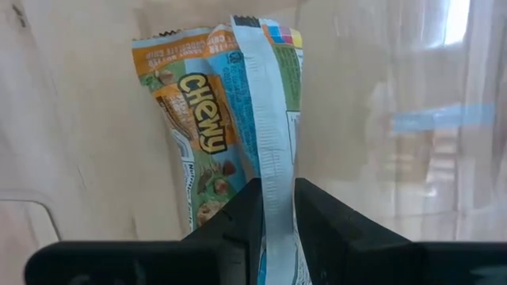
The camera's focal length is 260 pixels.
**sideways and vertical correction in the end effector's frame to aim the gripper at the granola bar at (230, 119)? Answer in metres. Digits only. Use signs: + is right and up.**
[-0.020, 0.028]

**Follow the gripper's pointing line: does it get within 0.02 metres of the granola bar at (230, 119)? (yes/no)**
No.

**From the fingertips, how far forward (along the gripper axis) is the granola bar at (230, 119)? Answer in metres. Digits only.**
0.009

